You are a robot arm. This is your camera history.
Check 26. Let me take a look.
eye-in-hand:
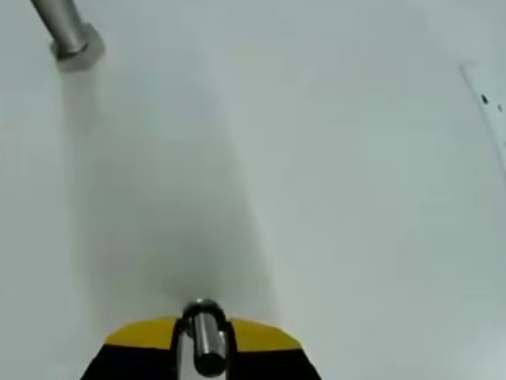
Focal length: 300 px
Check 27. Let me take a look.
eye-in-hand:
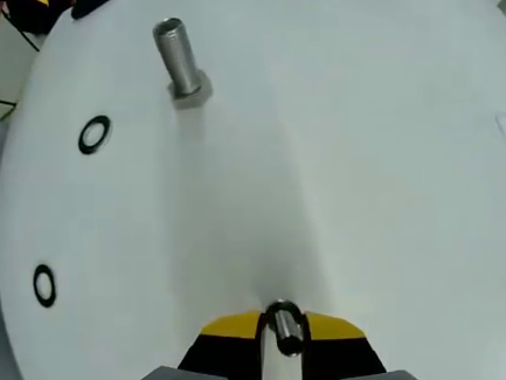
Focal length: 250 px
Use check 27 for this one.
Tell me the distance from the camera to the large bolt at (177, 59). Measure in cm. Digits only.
13.1
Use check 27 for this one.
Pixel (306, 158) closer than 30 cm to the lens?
yes
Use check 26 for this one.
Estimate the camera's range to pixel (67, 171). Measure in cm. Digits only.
12.6
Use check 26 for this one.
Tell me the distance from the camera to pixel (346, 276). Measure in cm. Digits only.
14.4
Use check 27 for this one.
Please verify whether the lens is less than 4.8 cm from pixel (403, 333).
no
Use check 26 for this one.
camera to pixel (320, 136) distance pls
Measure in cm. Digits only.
15.8
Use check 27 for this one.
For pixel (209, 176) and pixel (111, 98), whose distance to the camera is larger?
pixel (111, 98)
